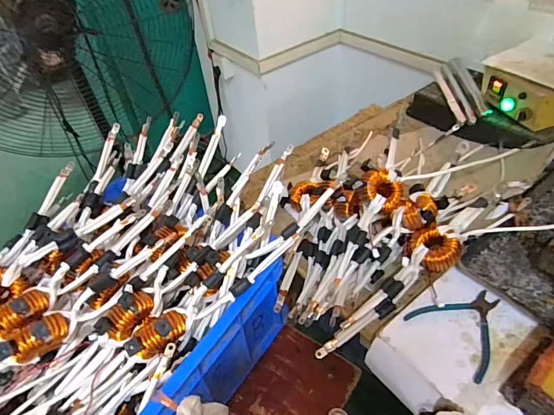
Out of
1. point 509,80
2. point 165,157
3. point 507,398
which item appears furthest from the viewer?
point 509,80

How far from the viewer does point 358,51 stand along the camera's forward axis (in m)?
1.469

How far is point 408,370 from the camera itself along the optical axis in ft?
1.806

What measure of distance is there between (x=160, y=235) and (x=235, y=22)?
1.058m

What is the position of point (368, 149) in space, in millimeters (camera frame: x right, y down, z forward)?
(227, -143, 953)

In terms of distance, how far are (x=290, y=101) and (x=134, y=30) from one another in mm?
839

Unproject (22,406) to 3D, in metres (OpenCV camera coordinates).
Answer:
(-0.356, 0.279, 0.536)

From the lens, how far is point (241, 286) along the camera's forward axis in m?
0.559

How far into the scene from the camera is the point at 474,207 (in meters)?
0.695

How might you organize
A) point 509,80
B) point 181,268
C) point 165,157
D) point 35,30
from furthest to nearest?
point 35,30, point 509,80, point 165,157, point 181,268

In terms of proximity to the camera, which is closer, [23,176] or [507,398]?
[507,398]

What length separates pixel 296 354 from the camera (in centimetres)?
70.4

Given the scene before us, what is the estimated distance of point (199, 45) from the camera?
1.728 metres

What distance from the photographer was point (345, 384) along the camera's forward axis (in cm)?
66.5

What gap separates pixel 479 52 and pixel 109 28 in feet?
5.109

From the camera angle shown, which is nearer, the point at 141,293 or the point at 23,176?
the point at 141,293

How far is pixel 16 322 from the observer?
1.743 ft

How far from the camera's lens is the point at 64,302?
616 millimetres

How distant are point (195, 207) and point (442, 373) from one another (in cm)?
47.9

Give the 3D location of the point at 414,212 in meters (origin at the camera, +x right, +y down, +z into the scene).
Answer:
(0.239, 0.009, 0.667)

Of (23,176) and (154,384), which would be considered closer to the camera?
(154,384)

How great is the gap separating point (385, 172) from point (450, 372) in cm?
33.4

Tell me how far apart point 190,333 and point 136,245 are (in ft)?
0.626
